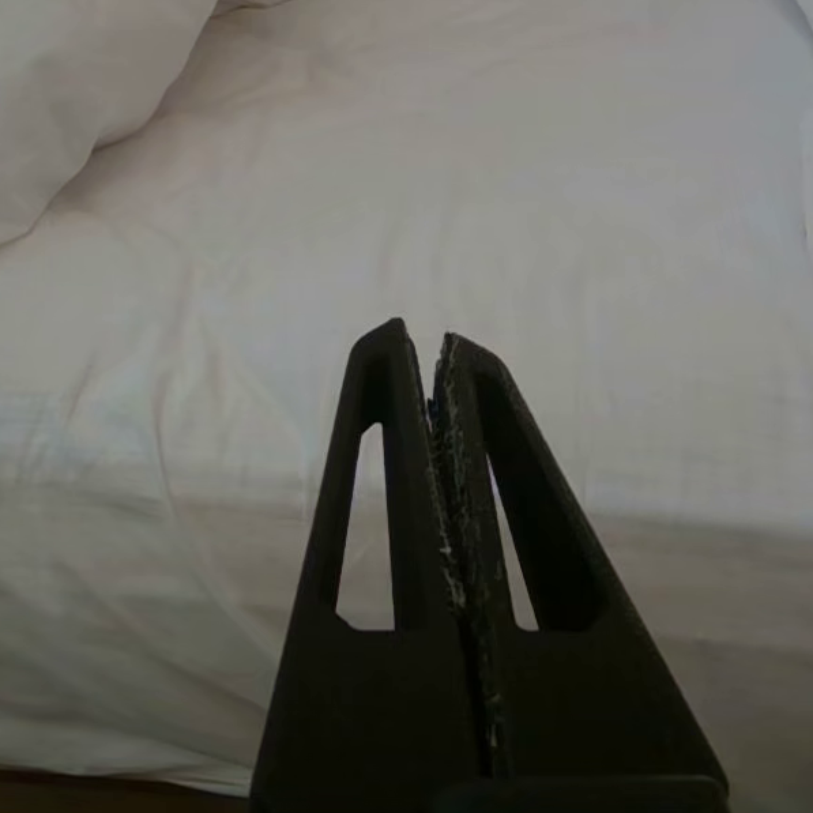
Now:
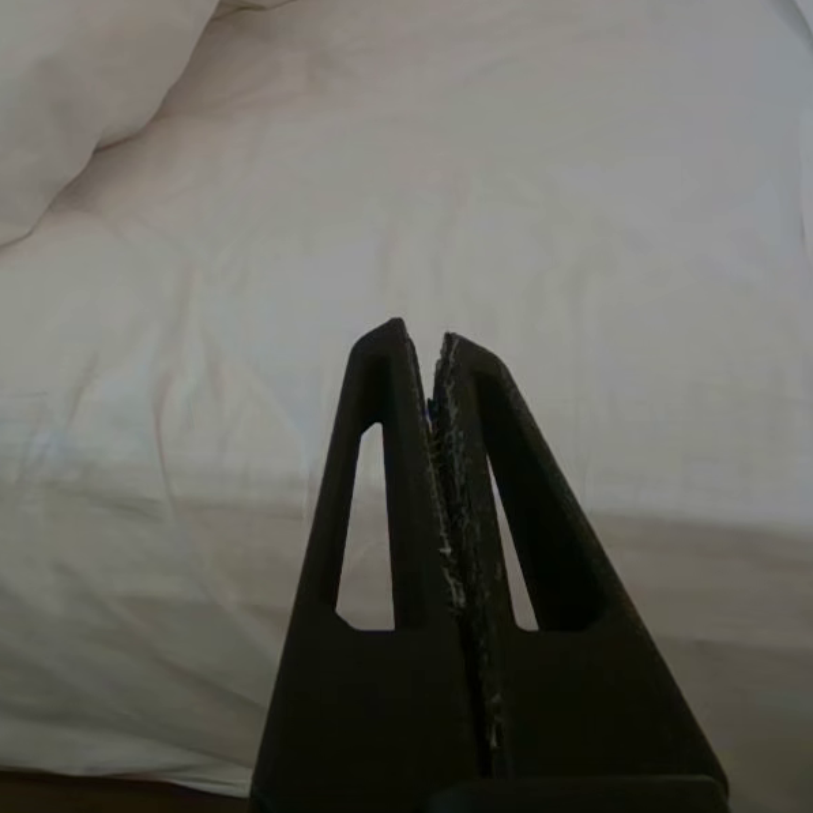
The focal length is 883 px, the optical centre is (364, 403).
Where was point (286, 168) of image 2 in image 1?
[286, 166]
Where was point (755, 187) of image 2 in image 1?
[755, 186]
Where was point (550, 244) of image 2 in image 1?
[551, 243]
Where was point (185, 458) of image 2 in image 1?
[184, 457]
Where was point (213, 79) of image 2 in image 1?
[212, 77]
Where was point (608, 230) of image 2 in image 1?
[608, 229]
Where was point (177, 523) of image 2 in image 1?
[176, 523]
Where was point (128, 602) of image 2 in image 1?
[127, 602]
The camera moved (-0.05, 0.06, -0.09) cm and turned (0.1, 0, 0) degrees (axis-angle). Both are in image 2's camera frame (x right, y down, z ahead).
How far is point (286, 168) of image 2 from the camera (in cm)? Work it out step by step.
In image 1: (286, 166)
Lens distortion: small
Without the rotation = (286, 166) rotated by (-0.1, 0, 0) degrees = (286, 168)
Parallax in x = 286 - 286 = 0 px, too small to triangulate
Estimated depth: about 49.7 cm
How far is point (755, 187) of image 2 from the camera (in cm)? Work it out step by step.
In image 1: (755, 186)
Lens distortion: small
Without the rotation = (755, 186) rotated by (-0.1, 0, 0) degrees = (755, 188)
Parallax in y = 188 - 187 = 1 px, too small to triangulate
Estimated depth: about 44.9 cm
